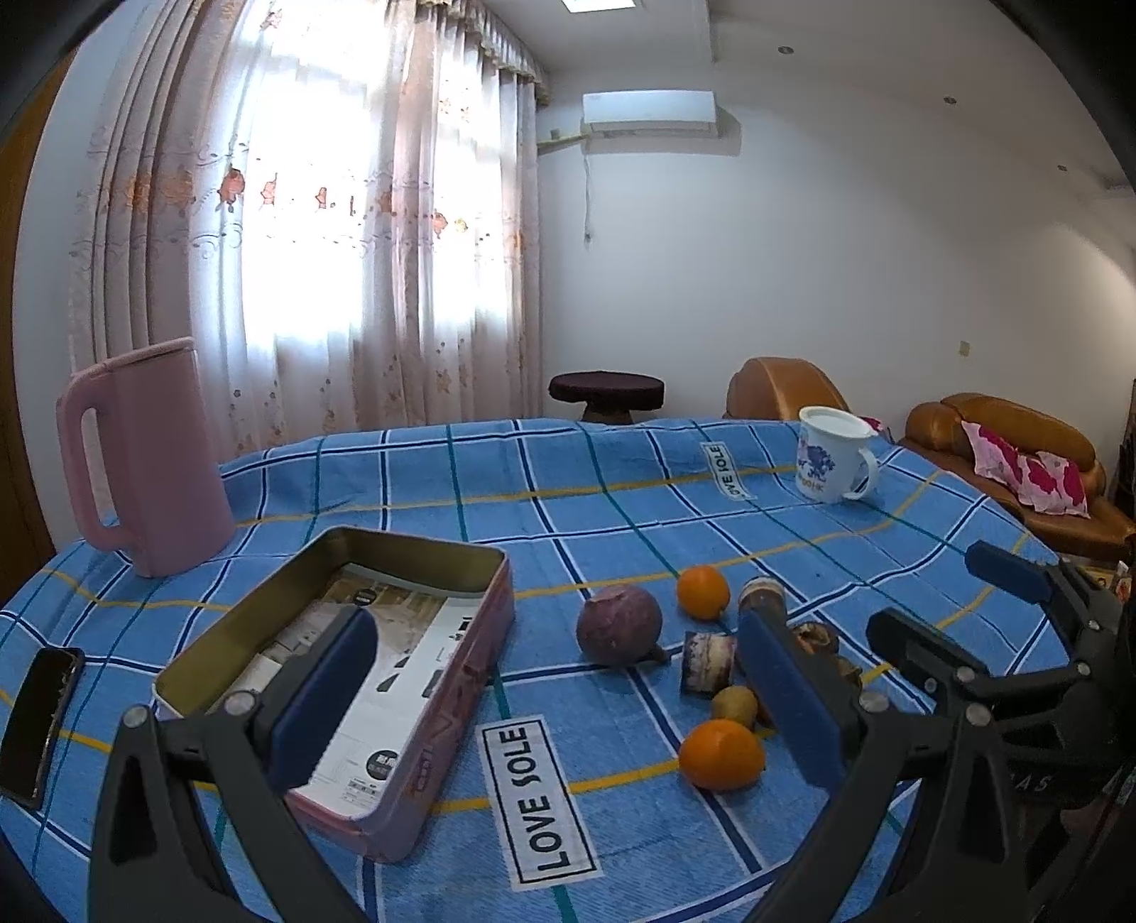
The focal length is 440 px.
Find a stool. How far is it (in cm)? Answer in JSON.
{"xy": [604, 394], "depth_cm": 209.8}
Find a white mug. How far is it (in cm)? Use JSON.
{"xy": [835, 454], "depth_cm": 42.2}
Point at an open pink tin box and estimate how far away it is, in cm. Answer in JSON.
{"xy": [408, 689], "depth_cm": 21.8}
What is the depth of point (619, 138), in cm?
201.0
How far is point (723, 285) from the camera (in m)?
2.203
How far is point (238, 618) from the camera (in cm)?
20.3
